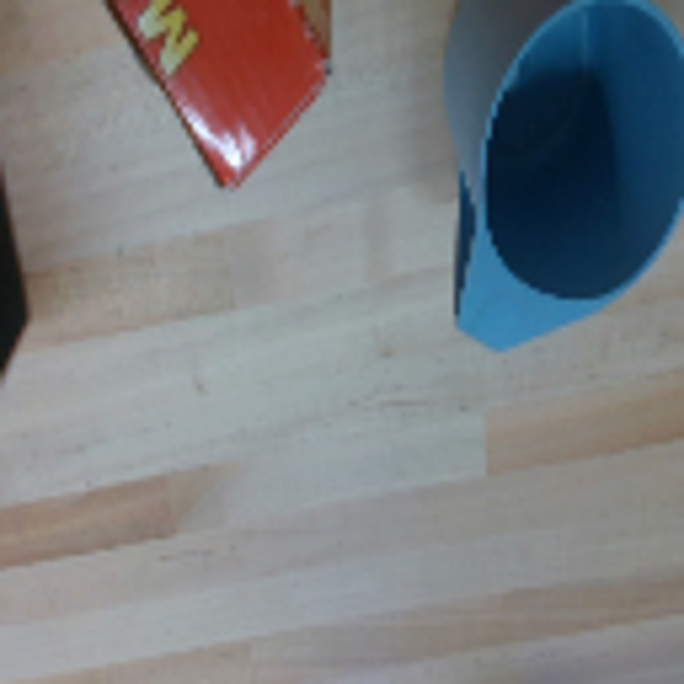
Prompt: Please tell me the depth of the cup at (x=569, y=168) as seen from the camera.
Response: 32.3cm.

Prompt: Camera distance of the spot at pixel (x=179, y=50)?
Response: 18.2cm.

Prompt: How long would a straight line from the spot at pixel (x=152, y=130) to the cup at (x=569, y=168) be?
Response: 20.4cm.

Prompt: please estimate depth for the spot at pixel (x=221, y=638)
Response: 44.6cm.

